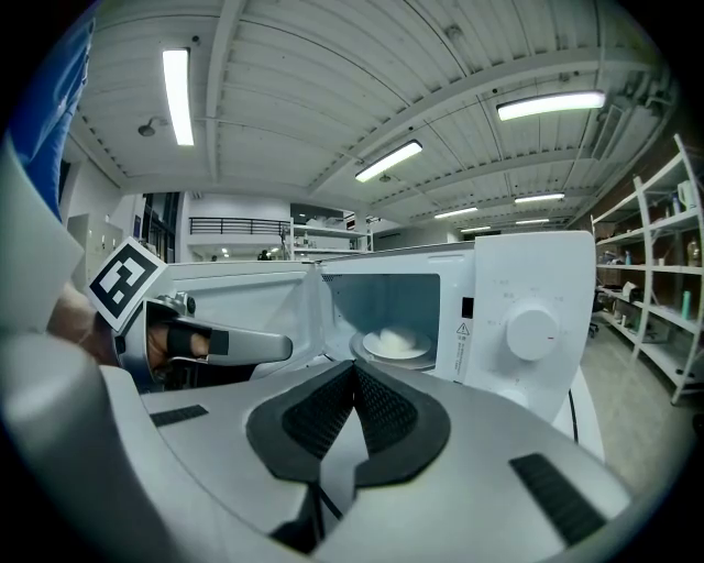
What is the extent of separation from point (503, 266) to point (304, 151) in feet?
9.834

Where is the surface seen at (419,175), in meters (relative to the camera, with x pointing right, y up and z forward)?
(1.264, 2.197, 2.848)

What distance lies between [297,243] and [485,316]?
3.127 m

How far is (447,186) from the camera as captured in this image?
114.48 inches

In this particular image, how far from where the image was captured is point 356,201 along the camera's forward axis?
4.084m

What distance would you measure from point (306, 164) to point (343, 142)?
2.753 feet

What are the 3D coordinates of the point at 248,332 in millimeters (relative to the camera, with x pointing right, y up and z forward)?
(-91, -41, 121)

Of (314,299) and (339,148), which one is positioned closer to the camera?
(314,299)

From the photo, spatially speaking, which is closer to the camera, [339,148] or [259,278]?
[259,278]

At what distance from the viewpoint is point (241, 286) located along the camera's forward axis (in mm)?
264

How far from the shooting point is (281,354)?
0.434 feet

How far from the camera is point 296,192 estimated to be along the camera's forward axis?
3208 mm

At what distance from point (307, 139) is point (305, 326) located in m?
2.651

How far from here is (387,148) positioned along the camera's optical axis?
210.1 centimetres

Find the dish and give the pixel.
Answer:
(395,343)

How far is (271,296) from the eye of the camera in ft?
1.039

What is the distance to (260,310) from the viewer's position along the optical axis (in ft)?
0.975

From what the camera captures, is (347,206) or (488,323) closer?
(488,323)
